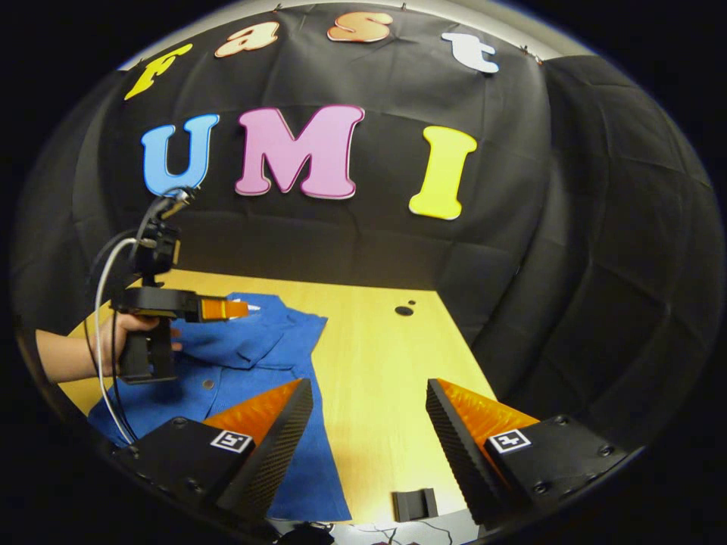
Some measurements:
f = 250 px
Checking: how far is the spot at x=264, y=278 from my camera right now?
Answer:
0.785 m
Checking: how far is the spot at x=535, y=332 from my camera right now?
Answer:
0.659 m
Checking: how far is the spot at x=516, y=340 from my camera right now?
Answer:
0.733 m
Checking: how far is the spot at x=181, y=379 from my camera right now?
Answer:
0.310 m
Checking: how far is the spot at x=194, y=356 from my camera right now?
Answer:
0.370 m
